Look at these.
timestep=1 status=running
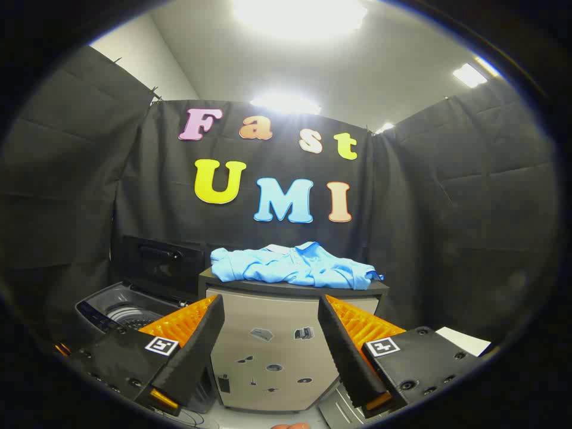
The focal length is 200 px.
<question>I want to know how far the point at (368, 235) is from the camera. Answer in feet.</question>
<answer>4.0</answer>
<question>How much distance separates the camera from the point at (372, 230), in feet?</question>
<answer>3.9</answer>
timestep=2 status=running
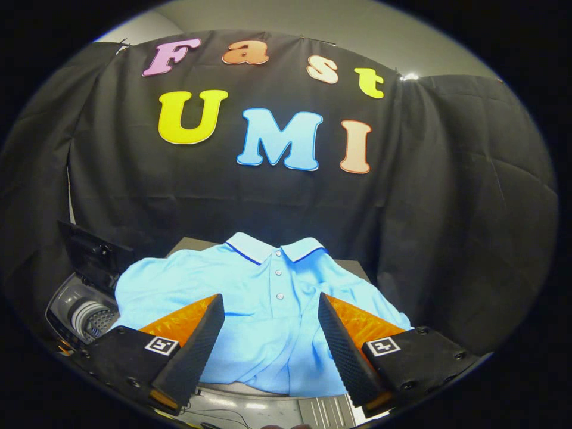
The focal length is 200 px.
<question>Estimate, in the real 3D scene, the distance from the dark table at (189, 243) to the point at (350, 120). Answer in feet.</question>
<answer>3.0</answer>
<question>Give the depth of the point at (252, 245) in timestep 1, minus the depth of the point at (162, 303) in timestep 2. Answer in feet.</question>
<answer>3.2</answer>
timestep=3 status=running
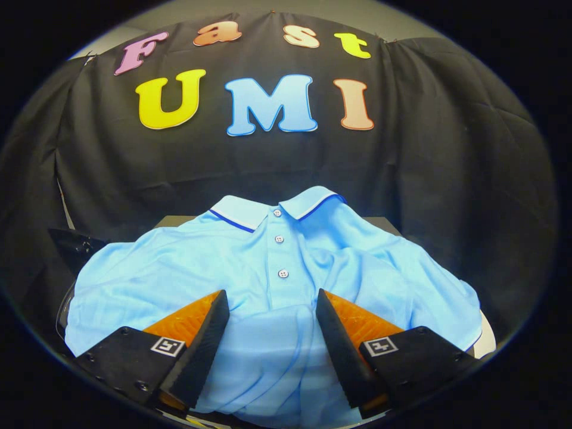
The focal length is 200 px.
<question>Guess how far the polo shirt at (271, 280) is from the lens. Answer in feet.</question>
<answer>0.5</answer>
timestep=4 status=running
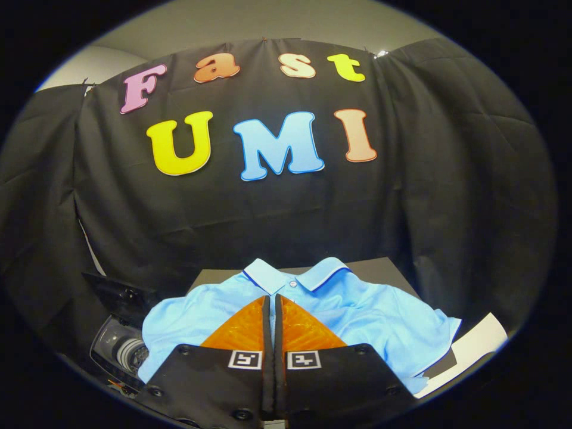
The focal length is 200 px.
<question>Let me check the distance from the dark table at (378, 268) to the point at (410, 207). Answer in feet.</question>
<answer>2.1</answer>
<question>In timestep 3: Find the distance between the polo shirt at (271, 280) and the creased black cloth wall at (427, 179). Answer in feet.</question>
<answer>2.7</answer>
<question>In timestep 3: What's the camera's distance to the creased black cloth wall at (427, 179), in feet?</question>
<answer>2.2</answer>
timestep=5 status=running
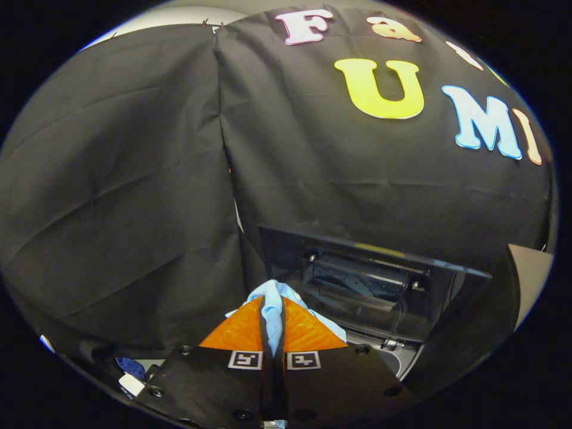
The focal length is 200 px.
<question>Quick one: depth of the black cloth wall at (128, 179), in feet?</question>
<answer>1.5</answer>
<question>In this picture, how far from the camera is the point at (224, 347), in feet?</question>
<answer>0.2</answer>
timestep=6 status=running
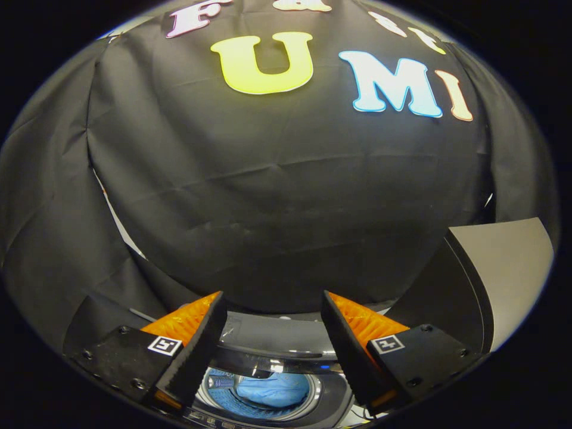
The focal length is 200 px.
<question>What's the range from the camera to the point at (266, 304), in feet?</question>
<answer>3.1</answer>
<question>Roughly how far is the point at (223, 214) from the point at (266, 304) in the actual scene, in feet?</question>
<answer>2.0</answer>
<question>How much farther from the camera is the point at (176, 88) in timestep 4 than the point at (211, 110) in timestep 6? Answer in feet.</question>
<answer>0.5</answer>
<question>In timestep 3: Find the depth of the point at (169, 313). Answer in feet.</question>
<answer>0.3</answer>
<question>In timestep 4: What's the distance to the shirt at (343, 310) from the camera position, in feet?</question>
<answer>0.7</answer>
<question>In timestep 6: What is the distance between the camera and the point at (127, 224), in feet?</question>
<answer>1.7</answer>
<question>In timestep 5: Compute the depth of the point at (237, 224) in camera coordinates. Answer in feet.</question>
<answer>2.5</answer>
